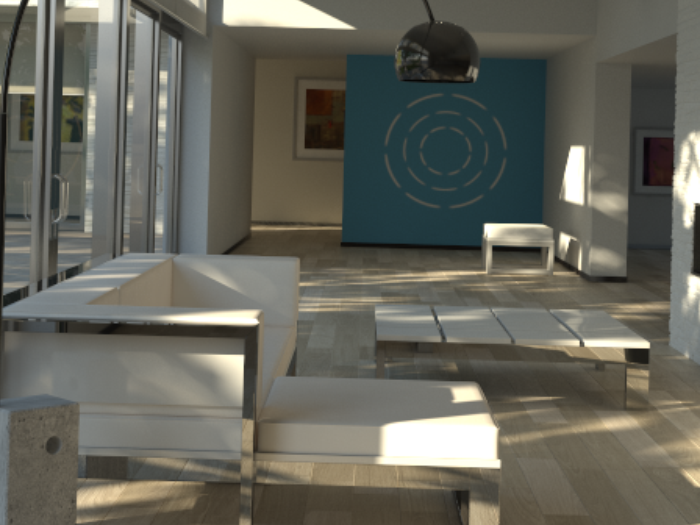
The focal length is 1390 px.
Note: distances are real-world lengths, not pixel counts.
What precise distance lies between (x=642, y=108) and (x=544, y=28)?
4.89 metres

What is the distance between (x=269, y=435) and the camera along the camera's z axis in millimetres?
3964

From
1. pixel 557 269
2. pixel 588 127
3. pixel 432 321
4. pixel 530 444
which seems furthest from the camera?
pixel 557 269

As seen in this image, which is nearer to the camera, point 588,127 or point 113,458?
point 113,458

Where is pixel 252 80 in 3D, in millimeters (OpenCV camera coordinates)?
(-1179, -2197, 16595)

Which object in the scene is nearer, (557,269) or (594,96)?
(594,96)

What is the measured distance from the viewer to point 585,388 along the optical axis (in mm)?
6843

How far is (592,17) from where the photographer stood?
12.2m

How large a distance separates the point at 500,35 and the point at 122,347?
29.8 ft

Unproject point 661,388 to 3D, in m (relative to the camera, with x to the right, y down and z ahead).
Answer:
(1.53, 0.61, 6.91)

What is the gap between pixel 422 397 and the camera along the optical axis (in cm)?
438

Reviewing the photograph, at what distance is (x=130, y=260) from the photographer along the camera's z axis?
5741mm

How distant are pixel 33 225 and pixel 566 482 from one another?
2.85m

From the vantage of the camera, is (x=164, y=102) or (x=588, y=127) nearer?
(x=164, y=102)

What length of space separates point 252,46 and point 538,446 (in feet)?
32.5

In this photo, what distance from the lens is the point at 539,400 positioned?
255 inches

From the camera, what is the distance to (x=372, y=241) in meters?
15.9

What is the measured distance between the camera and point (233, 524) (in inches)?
168

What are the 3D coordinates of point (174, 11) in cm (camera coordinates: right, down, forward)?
(-131, -187, 1021)

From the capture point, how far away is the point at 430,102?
15711mm

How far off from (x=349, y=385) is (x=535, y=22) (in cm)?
824

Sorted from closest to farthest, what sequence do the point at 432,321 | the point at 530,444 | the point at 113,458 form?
the point at 113,458 < the point at 530,444 < the point at 432,321

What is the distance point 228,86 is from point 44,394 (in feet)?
34.1
